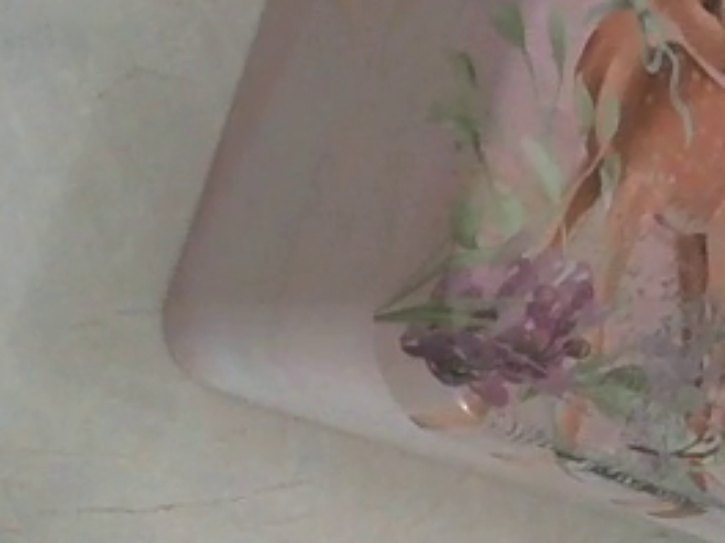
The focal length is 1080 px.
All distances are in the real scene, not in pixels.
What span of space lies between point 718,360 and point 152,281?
9.9cm

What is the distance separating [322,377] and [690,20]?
0.069 metres

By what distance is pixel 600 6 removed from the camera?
0.440 feet

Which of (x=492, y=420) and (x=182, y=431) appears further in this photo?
(x=182, y=431)

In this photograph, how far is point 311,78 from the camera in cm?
17.2

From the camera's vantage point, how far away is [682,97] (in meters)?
0.142

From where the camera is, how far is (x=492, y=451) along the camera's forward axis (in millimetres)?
128

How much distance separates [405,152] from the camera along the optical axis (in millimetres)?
136

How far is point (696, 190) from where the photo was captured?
0.469 ft

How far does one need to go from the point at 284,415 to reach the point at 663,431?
8.7 centimetres

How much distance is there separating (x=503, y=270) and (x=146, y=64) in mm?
95

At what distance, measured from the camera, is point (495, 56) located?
12.8 centimetres

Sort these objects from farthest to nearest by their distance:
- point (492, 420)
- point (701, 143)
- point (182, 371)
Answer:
1. point (182, 371)
2. point (701, 143)
3. point (492, 420)

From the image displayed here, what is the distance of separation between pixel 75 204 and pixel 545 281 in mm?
92

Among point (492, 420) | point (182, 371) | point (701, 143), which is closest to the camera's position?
point (492, 420)

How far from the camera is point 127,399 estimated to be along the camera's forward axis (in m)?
0.191

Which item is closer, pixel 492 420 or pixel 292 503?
pixel 492 420

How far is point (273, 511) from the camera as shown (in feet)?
0.670

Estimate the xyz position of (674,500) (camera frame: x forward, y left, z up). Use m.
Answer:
(0.140, -0.042, -0.031)

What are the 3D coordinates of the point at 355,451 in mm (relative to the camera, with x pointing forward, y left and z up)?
(214, 1, -36)

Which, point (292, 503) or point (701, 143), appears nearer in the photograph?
point (701, 143)

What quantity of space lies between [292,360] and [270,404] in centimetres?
3.9

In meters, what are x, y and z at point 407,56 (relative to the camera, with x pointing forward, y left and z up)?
(0.146, -0.006, 0.029)
